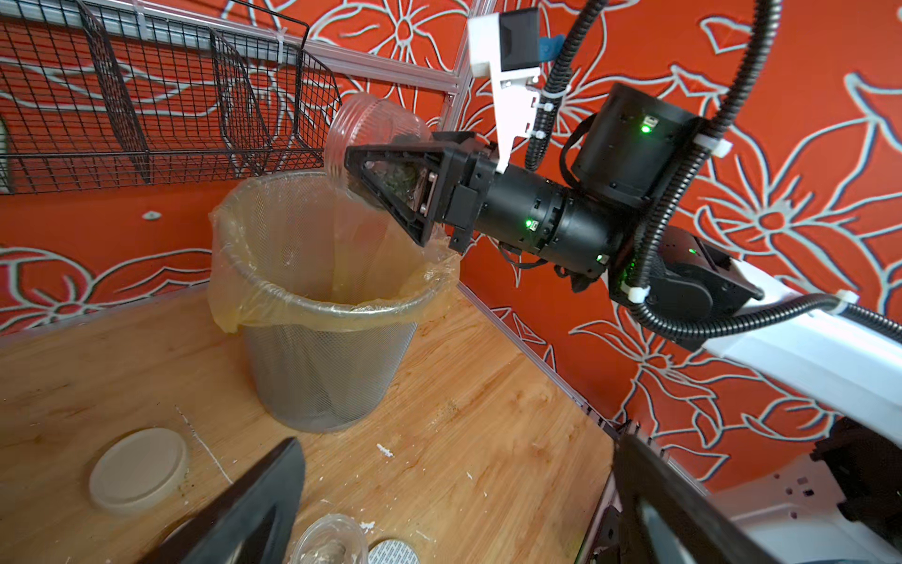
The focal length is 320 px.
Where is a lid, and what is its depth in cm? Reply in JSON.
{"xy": [139, 471], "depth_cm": 37.1}
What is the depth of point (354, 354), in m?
0.37
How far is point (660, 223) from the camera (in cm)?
21.4
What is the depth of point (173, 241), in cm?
51.7
